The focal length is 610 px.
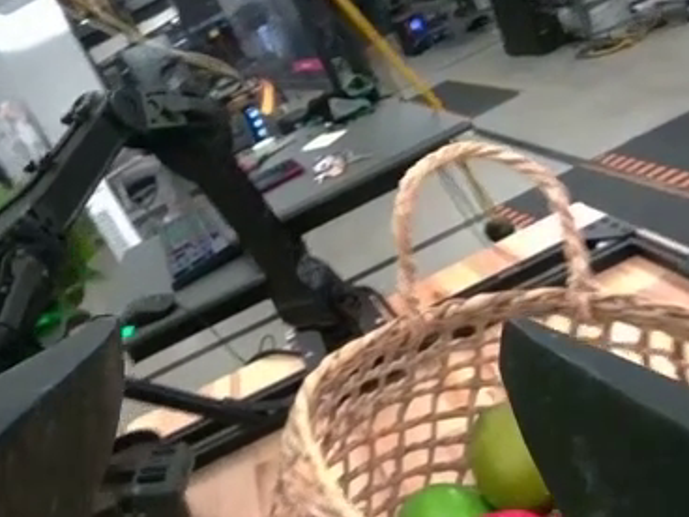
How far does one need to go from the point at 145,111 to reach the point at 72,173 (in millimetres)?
105

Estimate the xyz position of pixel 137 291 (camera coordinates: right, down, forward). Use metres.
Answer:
(-0.419, 0.067, 1.185)

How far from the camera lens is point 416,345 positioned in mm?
440

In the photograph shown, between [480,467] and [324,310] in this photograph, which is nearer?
[480,467]

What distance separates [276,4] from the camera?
1.02 metres

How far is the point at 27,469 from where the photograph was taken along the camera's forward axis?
0.07m

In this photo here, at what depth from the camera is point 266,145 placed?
4.912ft

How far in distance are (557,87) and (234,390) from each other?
3.80 m

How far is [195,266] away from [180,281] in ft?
0.13

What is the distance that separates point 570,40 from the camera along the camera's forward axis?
4874mm

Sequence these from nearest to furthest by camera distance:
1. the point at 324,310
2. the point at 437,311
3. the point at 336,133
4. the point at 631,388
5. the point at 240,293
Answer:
the point at 631,388
the point at 437,311
the point at 324,310
the point at 240,293
the point at 336,133

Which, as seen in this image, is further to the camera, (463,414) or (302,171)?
(302,171)

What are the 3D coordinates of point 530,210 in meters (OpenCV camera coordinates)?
(0.801, -0.211, 2.779)

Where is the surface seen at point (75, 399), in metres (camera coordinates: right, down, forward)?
(-0.036, 0.019, 0.079)

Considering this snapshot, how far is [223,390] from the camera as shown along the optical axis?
34.60 inches

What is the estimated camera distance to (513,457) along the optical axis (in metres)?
0.42

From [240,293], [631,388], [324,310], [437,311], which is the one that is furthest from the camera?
[240,293]

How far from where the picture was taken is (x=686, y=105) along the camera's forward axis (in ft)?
10.29

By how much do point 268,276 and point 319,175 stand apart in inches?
18.29

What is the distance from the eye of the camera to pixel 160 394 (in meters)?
0.70

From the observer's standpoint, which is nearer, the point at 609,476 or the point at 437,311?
the point at 609,476

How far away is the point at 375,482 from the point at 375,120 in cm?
93.8

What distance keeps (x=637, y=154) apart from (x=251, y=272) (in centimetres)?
238.4
